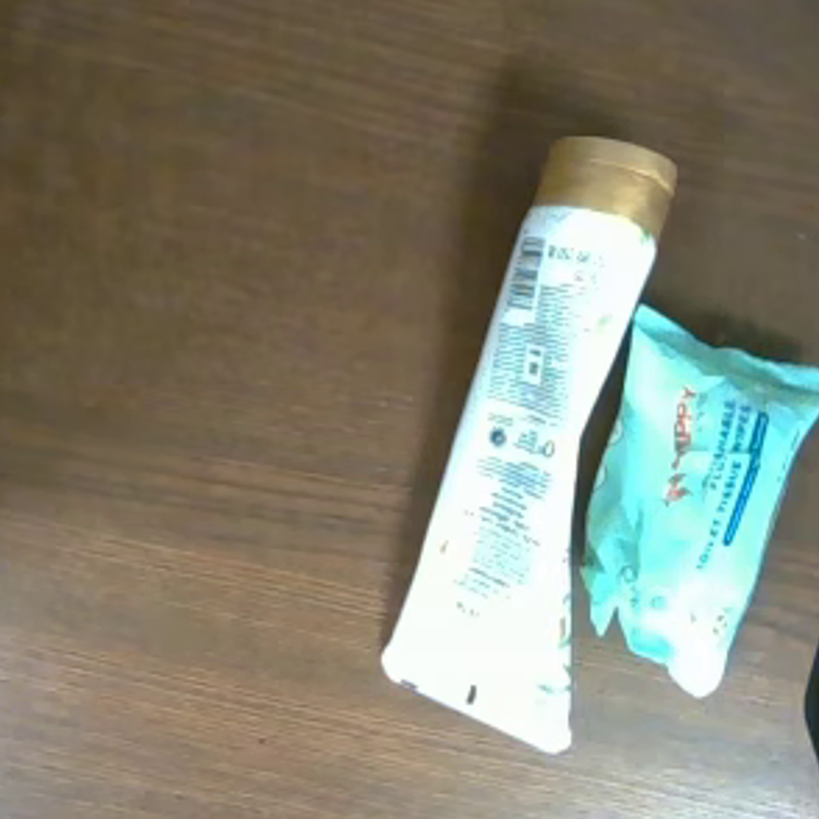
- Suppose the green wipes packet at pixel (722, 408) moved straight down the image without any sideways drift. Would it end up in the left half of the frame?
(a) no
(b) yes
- (a) no
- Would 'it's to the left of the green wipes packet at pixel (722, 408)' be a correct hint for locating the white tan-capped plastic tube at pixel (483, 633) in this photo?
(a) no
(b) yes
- (b) yes
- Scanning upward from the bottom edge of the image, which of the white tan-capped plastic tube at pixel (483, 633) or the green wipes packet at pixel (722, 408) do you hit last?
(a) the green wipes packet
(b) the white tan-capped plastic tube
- (a) the green wipes packet
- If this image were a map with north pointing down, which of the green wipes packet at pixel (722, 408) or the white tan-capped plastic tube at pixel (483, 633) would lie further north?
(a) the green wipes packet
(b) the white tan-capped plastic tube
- (b) the white tan-capped plastic tube
